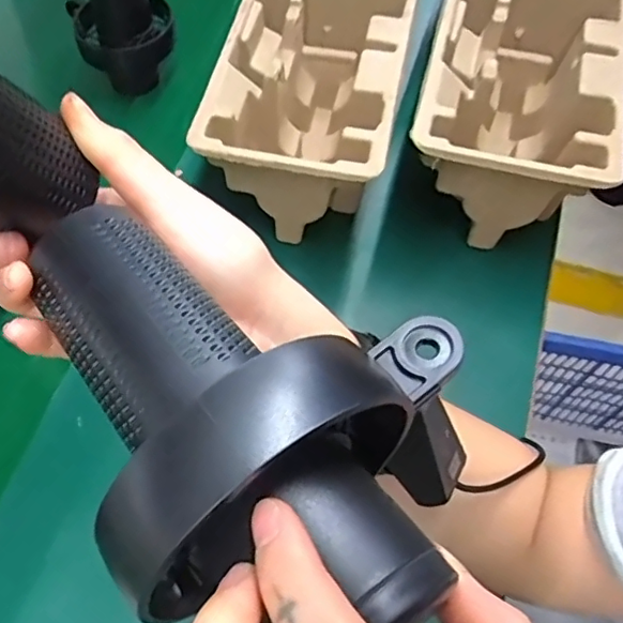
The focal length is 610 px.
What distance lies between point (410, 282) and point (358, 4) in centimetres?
24.9

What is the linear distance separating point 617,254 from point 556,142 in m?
1.358

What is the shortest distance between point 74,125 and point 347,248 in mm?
342

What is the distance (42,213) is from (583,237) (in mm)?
1698

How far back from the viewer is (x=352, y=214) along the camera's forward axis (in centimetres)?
55.5

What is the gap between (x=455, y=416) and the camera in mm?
337

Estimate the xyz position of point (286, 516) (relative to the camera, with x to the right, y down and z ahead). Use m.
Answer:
(-0.006, 0.049, 0.143)

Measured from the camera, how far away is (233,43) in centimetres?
50.5

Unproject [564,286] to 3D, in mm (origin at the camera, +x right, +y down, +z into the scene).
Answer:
(520, -48, 1358)

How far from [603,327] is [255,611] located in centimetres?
139.6

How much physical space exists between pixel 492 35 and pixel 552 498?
394 millimetres

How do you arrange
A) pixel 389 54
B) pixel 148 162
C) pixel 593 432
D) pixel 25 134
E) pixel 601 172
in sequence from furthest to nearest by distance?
pixel 593 432 → pixel 389 54 → pixel 601 172 → pixel 148 162 → pixel 25 134

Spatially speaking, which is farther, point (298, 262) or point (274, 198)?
point (298, 262)

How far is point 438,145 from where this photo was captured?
452mm

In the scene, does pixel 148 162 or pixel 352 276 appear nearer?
pixel 148 162

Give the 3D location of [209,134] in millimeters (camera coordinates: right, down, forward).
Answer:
(-77, -130, 452)

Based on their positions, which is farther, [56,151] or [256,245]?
[256,245]

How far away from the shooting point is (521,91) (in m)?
0.596

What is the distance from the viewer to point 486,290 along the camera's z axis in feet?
1.757

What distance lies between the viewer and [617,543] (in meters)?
0.298

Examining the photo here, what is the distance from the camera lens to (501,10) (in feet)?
1.748

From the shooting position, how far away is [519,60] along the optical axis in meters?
0.572

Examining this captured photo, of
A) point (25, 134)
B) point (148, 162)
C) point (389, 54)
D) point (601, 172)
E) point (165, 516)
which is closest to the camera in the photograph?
point (165, 516)
